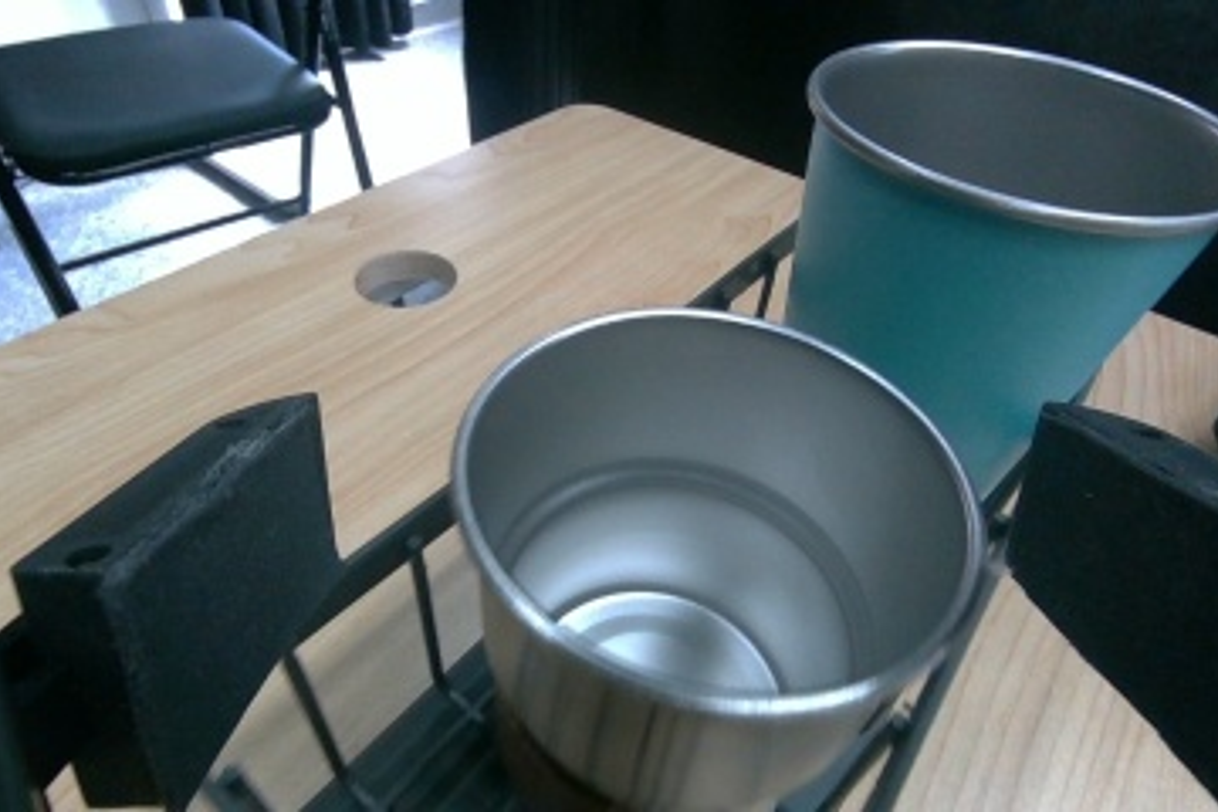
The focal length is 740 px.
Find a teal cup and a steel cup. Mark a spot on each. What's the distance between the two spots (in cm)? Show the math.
Teal cup: pixel (1006, 255), depth ≈ 12.3 cm
Steel cup: pixel (715, 559), depth ≈ 16.0 cm
Difference across the image ≈ 7.3 cm
Depth difference = 16.0 − 12.3 = 3.7 cm
Total distance = √(difference across the image² + depth difference²) = √(7.3² + 3.7²) = 8.2 cm
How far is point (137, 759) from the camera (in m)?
0.062
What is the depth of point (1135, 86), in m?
0.159
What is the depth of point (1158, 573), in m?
0.073
